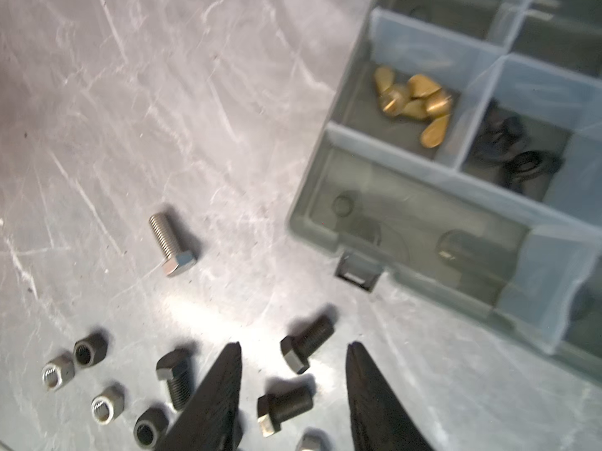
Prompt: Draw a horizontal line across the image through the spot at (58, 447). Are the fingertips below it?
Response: no

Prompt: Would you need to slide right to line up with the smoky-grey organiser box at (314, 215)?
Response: yes

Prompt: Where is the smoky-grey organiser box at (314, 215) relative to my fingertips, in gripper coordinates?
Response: right 1.8 cm; down 2.2 cm; forward 12.7 cm

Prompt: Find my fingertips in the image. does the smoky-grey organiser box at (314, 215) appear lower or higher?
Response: higher

